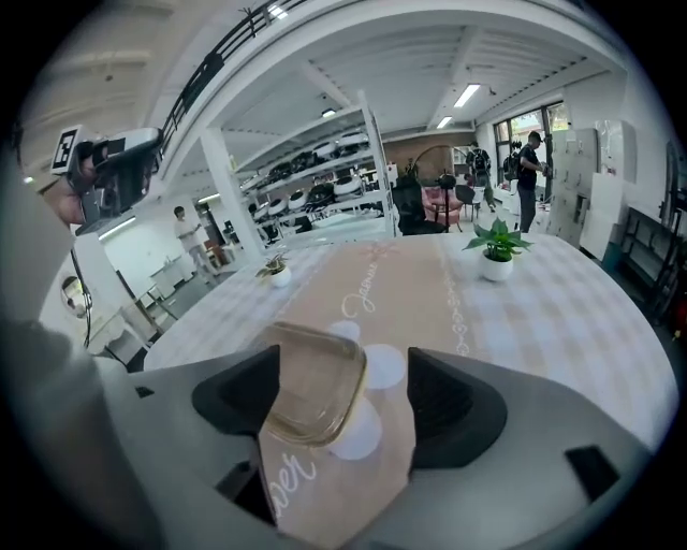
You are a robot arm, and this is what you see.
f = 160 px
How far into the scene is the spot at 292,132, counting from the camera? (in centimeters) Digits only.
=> 133.1
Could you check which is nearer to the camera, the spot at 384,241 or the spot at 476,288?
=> spot at 476,288
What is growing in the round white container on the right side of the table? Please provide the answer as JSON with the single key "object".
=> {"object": "green leafy plant"}
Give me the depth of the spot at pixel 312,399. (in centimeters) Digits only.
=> 15.4
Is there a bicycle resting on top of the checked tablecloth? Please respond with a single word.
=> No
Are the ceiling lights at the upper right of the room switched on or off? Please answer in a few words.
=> They are switched on.
